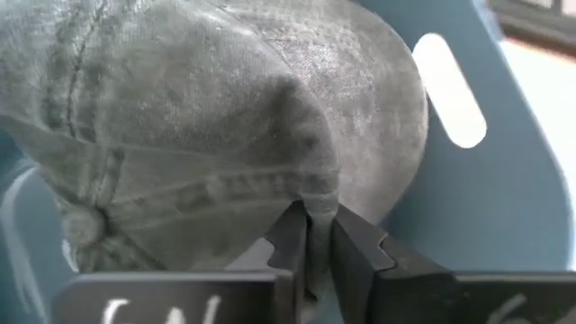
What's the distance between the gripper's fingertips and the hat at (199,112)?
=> 0.056m
